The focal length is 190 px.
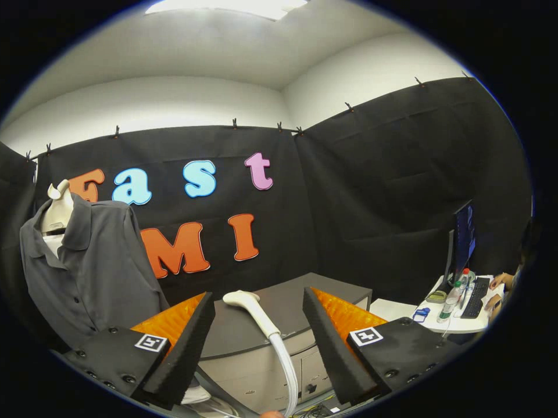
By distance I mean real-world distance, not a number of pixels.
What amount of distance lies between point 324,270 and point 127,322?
4.950 feet

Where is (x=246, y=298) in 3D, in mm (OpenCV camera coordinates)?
(-92, 306, 504)

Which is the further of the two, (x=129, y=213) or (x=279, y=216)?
(x=279, y=216)

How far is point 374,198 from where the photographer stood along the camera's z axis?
4.063 feet

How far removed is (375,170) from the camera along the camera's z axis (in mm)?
1228

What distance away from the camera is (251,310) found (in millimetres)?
448

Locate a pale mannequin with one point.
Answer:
(57, 212)

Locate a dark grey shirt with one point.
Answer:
(94, 272)

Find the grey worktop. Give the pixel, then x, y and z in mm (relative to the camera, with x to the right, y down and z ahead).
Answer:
(281, 301), at (16, 337, 539)

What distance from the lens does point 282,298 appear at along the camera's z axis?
55.8cm

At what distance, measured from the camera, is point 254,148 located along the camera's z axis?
4.799 ft

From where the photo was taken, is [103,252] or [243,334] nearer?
[103,252]

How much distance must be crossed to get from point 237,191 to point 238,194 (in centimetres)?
2.4

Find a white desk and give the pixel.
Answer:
(431,317)

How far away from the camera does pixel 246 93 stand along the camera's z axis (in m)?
2.08

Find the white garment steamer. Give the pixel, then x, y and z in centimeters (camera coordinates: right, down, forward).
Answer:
[252, 310], at (-6.5, 32.1, 44.8)

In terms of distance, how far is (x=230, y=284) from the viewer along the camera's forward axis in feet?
3.71

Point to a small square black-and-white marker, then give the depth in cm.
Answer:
[151,342], 5.4 cm

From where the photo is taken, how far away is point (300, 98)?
213.5cm

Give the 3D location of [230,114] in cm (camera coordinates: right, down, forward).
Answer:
(-50.3, -121.7, 182.6)

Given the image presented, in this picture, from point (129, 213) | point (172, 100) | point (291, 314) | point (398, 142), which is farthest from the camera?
point (172, 100)

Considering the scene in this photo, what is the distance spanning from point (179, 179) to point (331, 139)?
126.7cm

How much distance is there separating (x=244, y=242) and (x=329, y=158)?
104.3 centimetres
